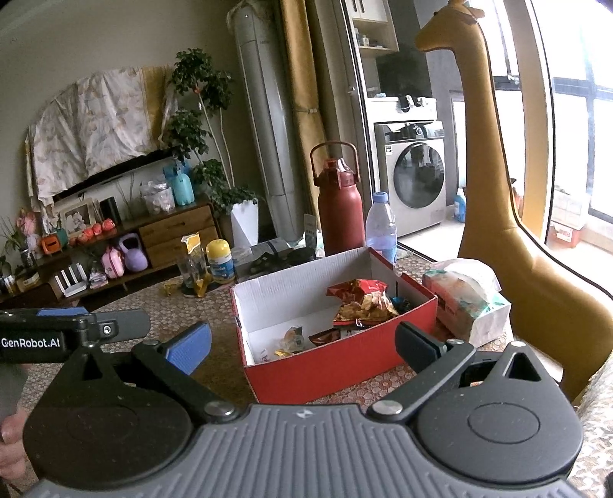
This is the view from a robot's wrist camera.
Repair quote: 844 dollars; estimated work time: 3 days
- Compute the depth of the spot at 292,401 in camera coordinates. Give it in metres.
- about 0.36 meters
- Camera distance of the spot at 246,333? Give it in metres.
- about 0.52 meters
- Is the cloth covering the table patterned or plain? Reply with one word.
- Patterned
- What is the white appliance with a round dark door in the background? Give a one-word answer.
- Washer
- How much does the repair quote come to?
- The repair quote comes to 844 dollars.
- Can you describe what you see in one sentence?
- My gripper is in front of a patterned tabletop holding an open box of snacks, a large flask and other items, in a living room with a cabinet, plants and a washing machine in the background.
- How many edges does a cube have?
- A cube has 12 edges.
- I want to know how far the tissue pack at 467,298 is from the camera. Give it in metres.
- about 0.38 meters
